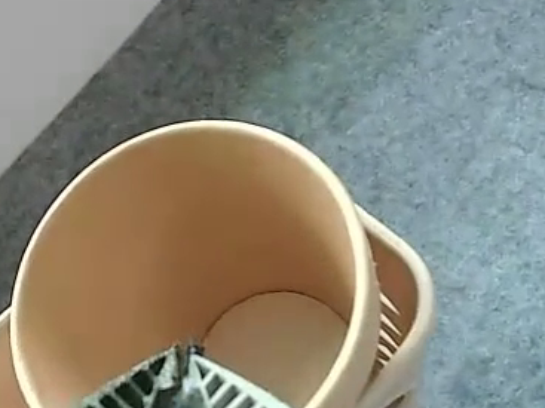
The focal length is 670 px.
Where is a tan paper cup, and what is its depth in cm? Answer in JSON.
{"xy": [168, 209], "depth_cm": 16.5}
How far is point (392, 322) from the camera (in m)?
0.14
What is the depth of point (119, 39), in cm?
43.9
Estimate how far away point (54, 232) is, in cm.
15.1
